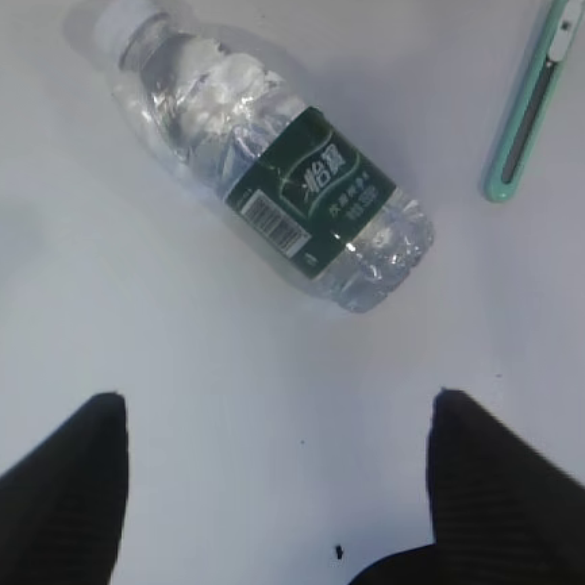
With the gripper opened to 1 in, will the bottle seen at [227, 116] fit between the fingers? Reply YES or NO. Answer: NO
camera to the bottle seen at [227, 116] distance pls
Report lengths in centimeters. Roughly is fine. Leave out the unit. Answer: 29
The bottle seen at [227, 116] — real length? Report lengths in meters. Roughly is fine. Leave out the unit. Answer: 0.18
